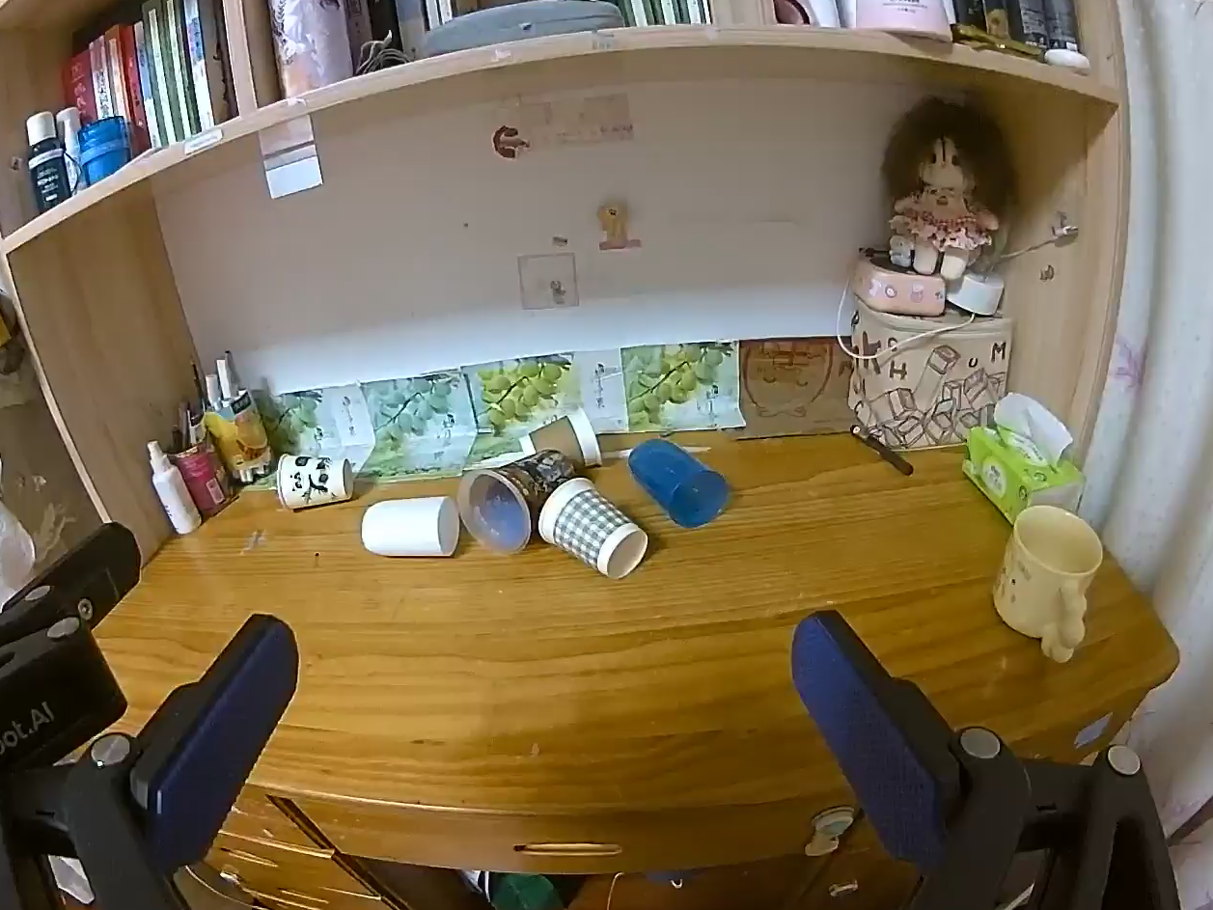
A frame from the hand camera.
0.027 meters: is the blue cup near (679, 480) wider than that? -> Yes
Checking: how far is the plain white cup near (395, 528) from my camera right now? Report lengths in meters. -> 0.586 meters
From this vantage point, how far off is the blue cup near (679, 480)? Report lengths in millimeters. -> 569 millimeters
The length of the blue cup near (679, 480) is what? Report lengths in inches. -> 4.2 inches
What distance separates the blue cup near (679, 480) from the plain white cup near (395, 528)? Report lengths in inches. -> 11.3 inches
